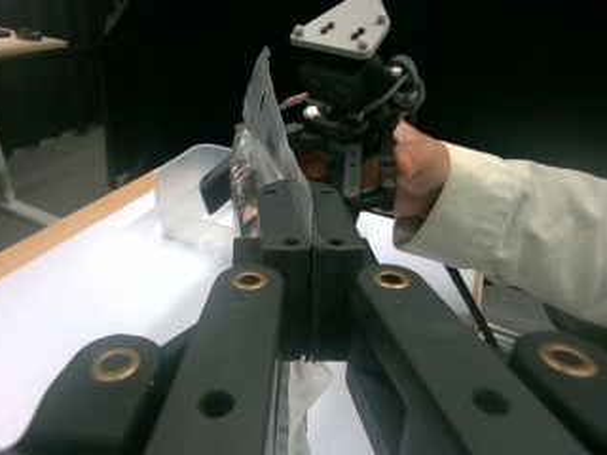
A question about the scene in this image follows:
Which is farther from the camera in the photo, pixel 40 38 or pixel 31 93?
pixel 31 93

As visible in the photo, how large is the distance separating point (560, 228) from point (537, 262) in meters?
0.031

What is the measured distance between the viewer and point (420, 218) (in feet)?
1.154

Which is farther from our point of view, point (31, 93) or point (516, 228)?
point (31, 93)

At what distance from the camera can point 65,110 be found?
85.52 inches

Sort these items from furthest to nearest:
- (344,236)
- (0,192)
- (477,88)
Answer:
(0,192) > (477,88) > (344,236)

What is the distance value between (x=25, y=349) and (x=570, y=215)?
1.599 feet

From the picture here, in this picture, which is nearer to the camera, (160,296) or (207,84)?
(160,296)

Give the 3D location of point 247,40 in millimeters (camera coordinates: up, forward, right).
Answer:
(493, 1070, -148)

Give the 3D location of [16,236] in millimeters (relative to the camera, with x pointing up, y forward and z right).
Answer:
(-33, 1461, -1093)

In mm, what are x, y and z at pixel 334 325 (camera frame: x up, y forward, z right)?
(-22, 92, 7)

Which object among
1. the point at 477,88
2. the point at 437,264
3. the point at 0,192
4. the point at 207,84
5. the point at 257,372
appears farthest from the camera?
the point at 0,192

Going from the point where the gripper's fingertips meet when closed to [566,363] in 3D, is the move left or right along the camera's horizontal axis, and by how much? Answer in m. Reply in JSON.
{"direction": "right", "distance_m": 0.038}

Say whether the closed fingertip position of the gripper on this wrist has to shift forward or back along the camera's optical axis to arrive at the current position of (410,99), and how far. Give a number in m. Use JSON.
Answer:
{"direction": "forward", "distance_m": 0.164}

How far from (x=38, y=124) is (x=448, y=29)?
81.09 inches

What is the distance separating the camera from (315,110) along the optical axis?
286mm

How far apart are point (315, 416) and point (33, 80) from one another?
7.550ft

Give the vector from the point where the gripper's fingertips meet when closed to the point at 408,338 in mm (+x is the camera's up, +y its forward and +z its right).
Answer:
(-10, -49, 16)

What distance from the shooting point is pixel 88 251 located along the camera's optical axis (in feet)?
1.655

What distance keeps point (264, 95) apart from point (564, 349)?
11.3cm

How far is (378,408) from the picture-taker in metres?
0.076

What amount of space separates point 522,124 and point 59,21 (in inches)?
83.66

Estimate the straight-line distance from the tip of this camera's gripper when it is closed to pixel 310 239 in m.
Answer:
0.021

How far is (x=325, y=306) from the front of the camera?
90 mm

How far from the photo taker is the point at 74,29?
6.632ft

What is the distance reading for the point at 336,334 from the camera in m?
0.093

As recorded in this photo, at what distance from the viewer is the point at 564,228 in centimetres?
33.3
